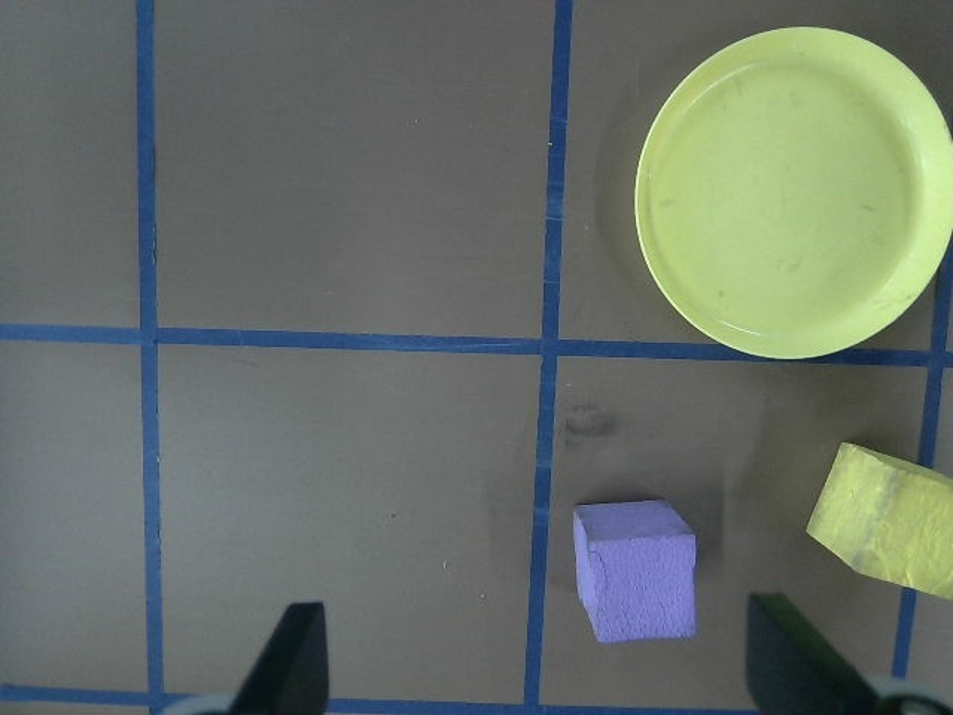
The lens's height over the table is 42 cm.
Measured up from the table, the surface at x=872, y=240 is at 0 cm.
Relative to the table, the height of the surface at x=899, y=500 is 6 cm.
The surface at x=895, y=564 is 6 cm above the table.
